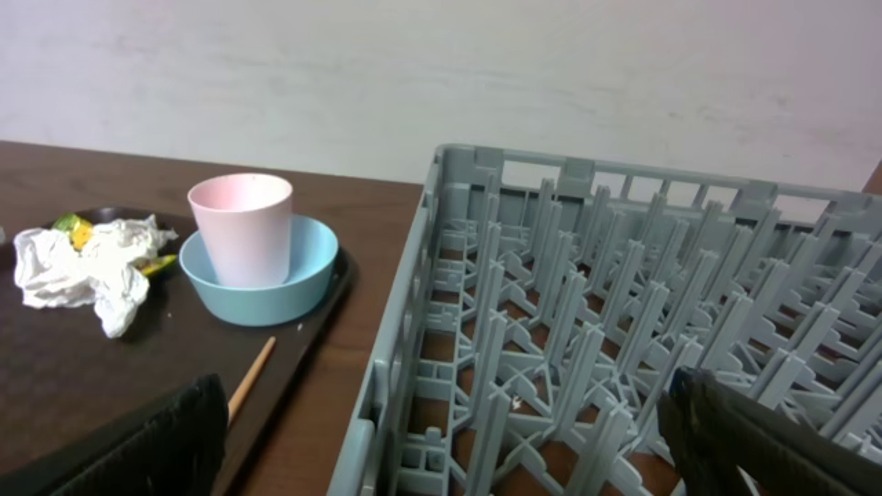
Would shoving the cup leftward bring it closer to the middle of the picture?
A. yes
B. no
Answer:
B. no
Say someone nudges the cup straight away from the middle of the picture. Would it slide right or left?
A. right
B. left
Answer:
B. left
